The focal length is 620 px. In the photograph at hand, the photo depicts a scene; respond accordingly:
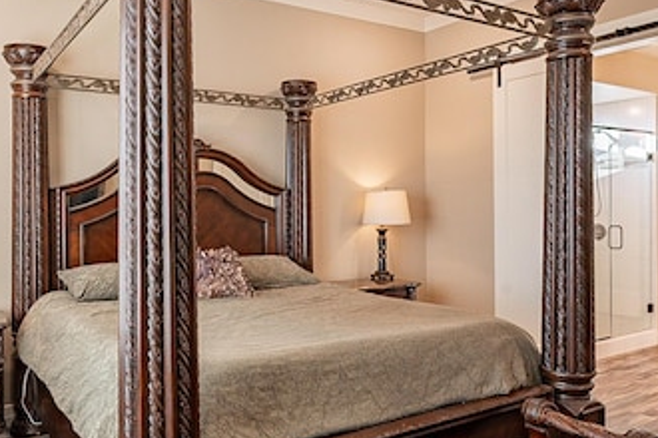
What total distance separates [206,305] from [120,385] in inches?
66.8

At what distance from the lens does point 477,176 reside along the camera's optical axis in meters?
5.33

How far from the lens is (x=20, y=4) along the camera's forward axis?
3799 mm

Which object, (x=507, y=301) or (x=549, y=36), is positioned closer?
(x=549, y=36)

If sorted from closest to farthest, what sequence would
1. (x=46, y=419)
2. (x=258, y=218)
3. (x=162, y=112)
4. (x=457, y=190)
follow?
(x=162, y=112) < (x=46, y=419) < (x=258, y=218) < (x=457, y=190)

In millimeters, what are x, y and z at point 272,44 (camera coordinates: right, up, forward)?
(-455, 1377, 4814)

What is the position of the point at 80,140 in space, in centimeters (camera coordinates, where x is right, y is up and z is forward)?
(-165, 52, 400)

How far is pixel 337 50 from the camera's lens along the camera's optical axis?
520 centimetres

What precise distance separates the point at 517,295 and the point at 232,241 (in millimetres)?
2328

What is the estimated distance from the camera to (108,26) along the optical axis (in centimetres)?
411

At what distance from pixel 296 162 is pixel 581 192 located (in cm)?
246

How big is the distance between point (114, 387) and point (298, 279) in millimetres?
2345

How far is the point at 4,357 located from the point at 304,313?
1.66m

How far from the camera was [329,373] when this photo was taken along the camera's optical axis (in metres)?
2.28

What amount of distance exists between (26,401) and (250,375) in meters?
2.22

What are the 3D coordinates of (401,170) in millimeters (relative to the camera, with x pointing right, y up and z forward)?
(652, 446, 5611)

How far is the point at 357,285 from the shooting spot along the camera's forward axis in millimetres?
4815

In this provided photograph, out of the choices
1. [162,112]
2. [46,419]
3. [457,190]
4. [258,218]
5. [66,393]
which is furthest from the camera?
[457,190]

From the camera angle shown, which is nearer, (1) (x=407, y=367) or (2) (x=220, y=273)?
(1) (x=407, y=367)

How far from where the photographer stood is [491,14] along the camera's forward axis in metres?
2.68

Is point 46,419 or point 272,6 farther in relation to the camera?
point 272,6

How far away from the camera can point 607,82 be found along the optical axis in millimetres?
5745

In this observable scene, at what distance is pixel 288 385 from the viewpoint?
2169mm
